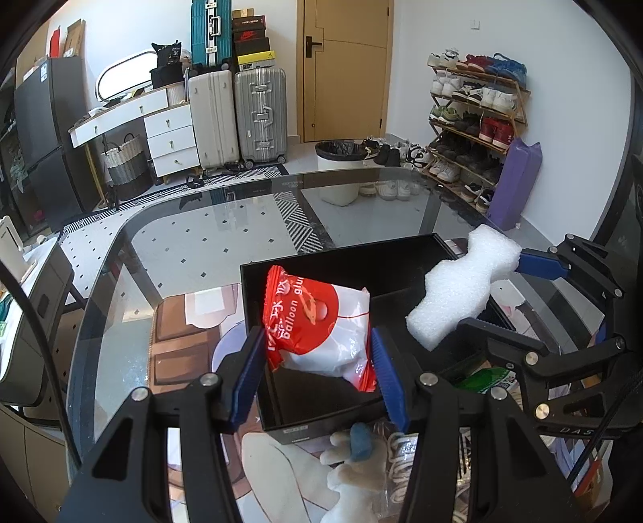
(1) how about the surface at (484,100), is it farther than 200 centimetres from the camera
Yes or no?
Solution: No
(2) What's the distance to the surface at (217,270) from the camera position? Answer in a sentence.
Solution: The camera is separated from the surface at (217,270) by 28.2 centimetres.
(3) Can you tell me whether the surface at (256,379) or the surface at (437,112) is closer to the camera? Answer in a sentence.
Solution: Comparing the surface at (256,379) and the surface at (437,112), the smaller distance from the camera belongs to the surface at (256,379).
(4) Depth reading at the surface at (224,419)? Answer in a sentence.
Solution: The camera is separated from the surface at (224,419) by 6.2 centimetres.
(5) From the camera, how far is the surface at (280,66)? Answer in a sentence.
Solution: The distance from the camera to the surface at (280,66) is 153.9 centimetres.
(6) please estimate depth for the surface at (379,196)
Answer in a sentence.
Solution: Relative to the camera, the surface at (379,196) sits at a depth of 46.2 centimetres.
